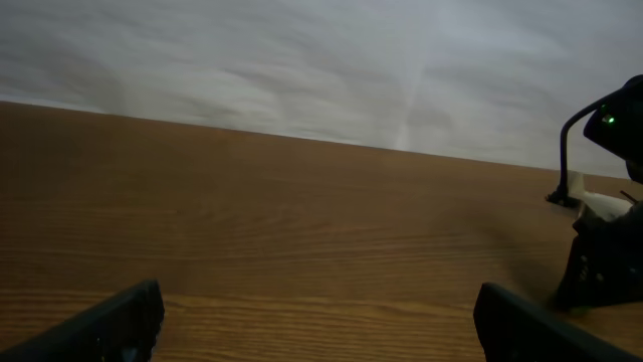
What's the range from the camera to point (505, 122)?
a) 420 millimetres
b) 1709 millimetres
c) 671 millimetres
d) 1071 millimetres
c
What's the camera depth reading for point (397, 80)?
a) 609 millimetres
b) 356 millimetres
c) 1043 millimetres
a
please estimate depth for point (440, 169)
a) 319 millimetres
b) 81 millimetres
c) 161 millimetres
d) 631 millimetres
d
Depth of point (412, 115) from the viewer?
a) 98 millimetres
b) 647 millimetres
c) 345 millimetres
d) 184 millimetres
b
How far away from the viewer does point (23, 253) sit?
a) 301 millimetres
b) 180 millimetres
a
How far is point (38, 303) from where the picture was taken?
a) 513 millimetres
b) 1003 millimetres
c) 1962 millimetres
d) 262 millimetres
d
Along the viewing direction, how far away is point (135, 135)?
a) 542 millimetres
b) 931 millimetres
a
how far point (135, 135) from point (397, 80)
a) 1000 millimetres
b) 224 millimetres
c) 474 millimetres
c
